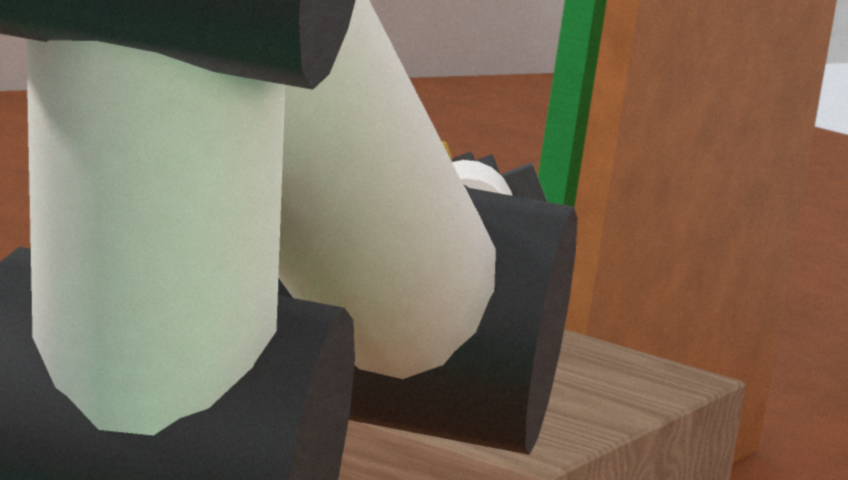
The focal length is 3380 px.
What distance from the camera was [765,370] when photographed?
3766 mm

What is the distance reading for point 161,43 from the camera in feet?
3.264

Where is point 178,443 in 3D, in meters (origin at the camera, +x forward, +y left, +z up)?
(1.100, 0.080, -0.066)

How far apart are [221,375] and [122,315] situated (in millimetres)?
43

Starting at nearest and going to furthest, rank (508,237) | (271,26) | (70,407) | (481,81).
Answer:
(271,26) → (70,407) → (508,237) → (481,81)

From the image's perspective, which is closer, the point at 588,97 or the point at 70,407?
the point at 70,407

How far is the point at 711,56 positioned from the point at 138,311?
2377 mm

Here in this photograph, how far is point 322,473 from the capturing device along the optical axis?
1.161 m

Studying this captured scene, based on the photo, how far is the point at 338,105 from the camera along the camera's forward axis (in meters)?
1.123

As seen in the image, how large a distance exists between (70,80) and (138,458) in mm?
143

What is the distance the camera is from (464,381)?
138.7cm

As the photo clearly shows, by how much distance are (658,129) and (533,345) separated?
197.3 cm

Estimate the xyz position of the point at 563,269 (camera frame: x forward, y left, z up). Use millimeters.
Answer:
(1429, -59, -12)

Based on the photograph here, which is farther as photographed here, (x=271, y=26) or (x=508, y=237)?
(x=508, y=237)

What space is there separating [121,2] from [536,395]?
47.0cm

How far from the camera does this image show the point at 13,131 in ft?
15.577

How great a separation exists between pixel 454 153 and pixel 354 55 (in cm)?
387.6

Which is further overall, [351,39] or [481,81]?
[481,81]

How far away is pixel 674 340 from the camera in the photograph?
3509 mm

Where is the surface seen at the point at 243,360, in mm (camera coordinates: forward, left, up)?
(1100, 59, -39)

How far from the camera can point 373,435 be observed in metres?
2.881

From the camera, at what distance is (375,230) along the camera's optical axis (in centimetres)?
122.8

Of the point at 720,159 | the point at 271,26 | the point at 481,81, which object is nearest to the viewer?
the point at 271,26
